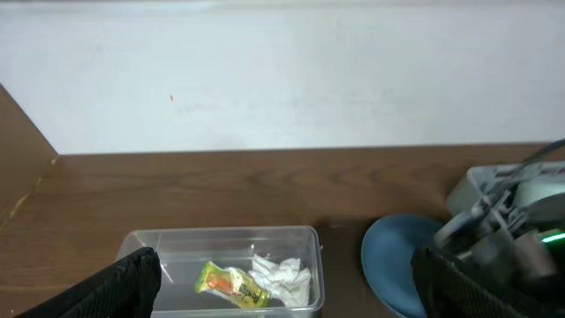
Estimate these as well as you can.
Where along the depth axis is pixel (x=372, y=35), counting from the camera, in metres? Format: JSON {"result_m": 0.552}
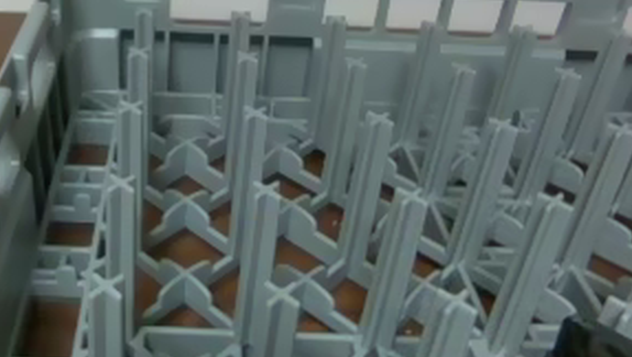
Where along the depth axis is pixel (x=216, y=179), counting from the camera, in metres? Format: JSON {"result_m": 0.388}
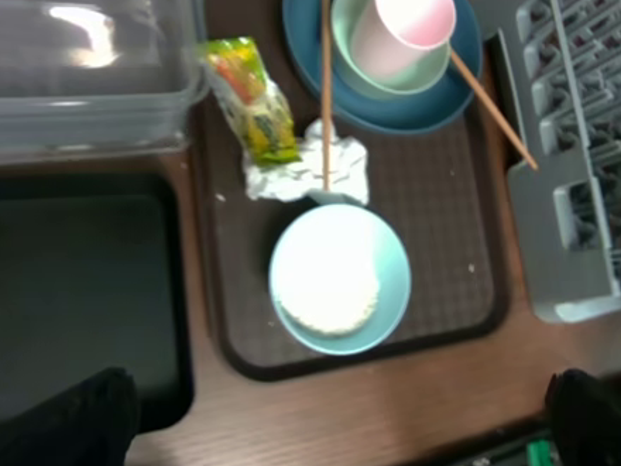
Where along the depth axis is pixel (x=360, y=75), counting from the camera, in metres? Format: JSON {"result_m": 0.393}
